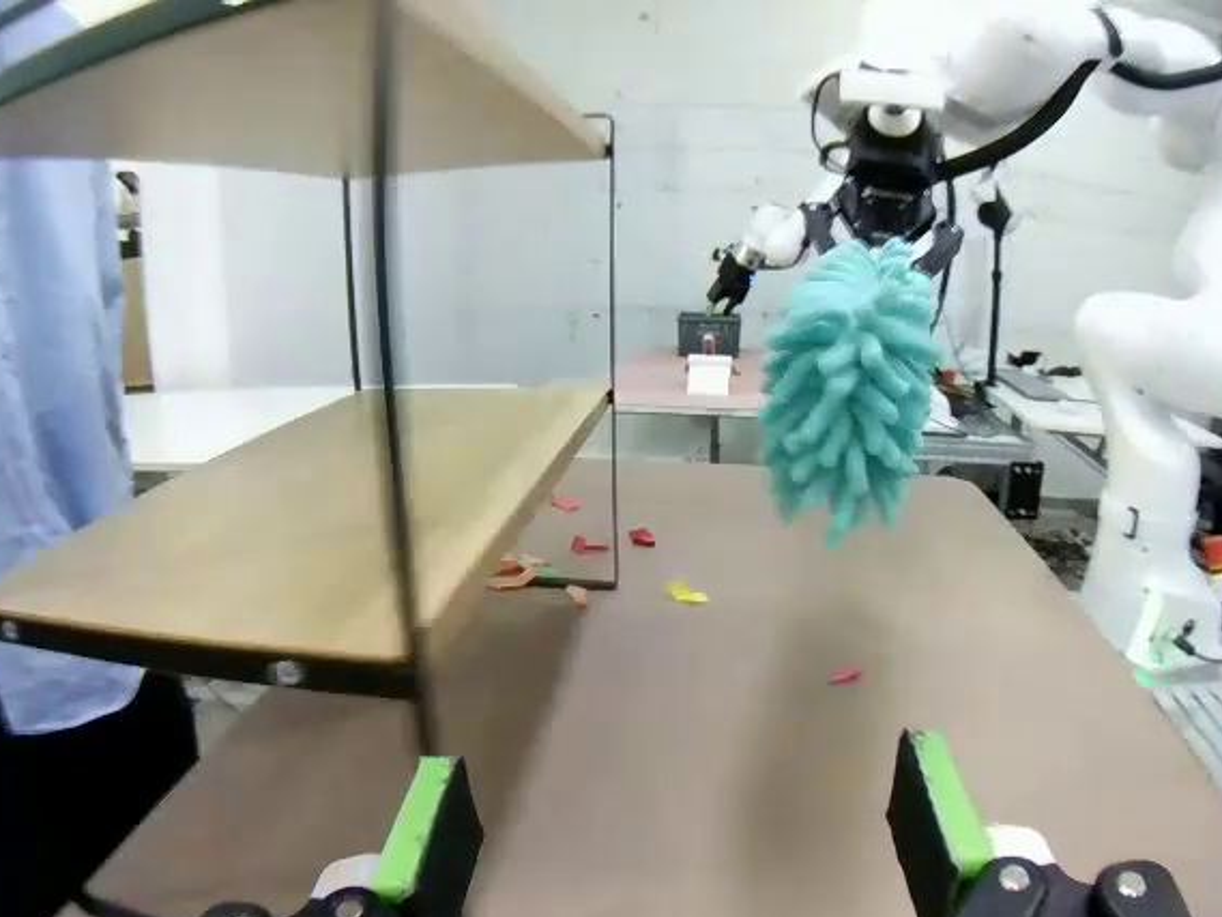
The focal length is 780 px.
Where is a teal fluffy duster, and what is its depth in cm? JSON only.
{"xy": [851, 353], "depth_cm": 25.7}
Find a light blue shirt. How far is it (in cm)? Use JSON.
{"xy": [31, 456], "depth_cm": 40.0}
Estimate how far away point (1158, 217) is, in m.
2.804
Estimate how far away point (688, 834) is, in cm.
35.7
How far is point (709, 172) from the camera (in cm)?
306.3
